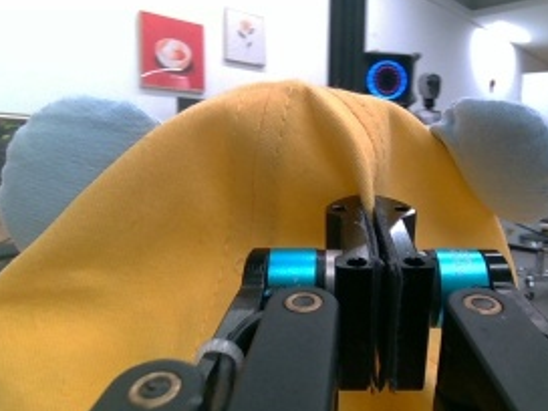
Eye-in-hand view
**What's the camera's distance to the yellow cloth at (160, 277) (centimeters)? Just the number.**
13.4

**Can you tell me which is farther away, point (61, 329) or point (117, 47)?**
point (117, 47)

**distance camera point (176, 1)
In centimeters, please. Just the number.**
319.1

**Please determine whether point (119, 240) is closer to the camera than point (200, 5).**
yep

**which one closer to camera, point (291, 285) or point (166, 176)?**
point (291, 285)

